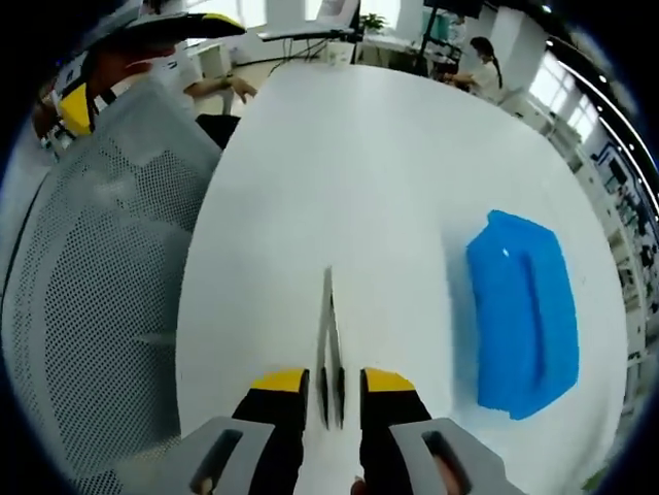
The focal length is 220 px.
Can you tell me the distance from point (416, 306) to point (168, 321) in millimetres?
229

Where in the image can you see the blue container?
[520, 315]

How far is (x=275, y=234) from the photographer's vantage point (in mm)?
182

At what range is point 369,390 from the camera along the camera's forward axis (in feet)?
0.262

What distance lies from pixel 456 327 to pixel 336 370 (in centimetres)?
10.5

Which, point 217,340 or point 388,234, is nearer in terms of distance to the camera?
point 217,340

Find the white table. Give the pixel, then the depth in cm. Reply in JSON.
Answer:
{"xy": [340, 175], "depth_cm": 21.4}

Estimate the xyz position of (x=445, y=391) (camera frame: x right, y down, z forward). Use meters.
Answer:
(0.090, 0.100, 0.135)

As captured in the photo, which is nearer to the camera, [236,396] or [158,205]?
[236,396]

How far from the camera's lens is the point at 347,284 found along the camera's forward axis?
6.62 inches

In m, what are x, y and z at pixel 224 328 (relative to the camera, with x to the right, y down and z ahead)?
(-0.082, 0.048, 0.148)

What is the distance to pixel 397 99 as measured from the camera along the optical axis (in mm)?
318

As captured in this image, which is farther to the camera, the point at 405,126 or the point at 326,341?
the point at 405,126

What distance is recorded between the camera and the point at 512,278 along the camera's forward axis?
12.0 centimetres

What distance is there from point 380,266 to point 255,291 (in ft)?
0.333

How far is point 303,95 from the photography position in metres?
0.301

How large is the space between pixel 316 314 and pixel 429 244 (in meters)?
0.119

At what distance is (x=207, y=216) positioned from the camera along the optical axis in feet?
0.613

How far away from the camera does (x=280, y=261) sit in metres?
0.172
